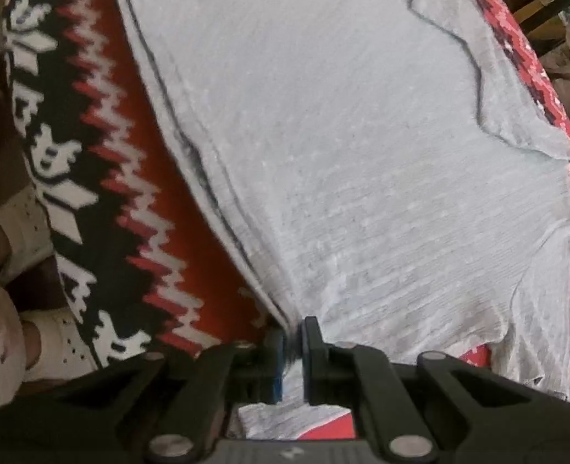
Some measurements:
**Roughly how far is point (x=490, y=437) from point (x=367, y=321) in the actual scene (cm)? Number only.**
15.6

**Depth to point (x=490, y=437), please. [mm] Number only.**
53

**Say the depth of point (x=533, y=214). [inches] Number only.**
11.7

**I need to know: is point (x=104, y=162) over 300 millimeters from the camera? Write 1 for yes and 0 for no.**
0

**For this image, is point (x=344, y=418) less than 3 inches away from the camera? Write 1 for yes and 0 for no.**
0

